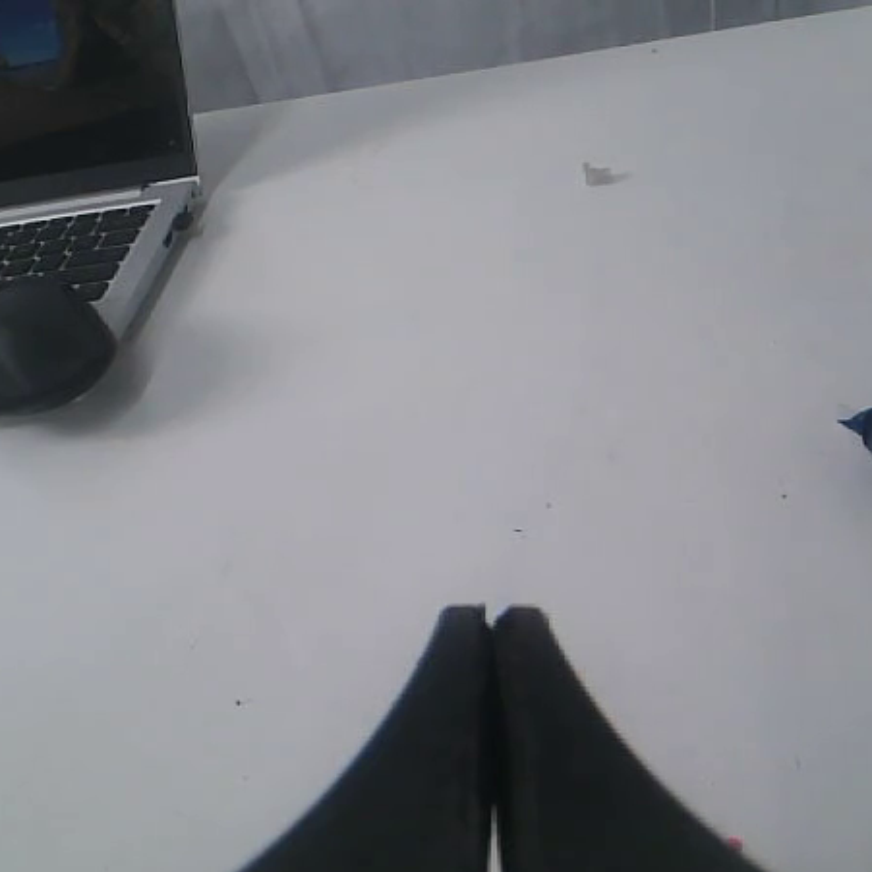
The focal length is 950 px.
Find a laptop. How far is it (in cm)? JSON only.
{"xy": [28, 134], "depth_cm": 57.7}
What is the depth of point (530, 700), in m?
0.091
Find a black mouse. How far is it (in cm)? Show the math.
Location: (31, 347)
Endpoints: (2, 284), (49, 409)
Apparent span = √((49 - 2)² + (409 - 284)²) = 134 px
Actual span ≈ 5.9 cm
Distance = focal length × actual span / apparent span = 950 × 5.9 / 134 = 41.8 cm
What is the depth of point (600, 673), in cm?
27.6
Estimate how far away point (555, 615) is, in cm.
29.5
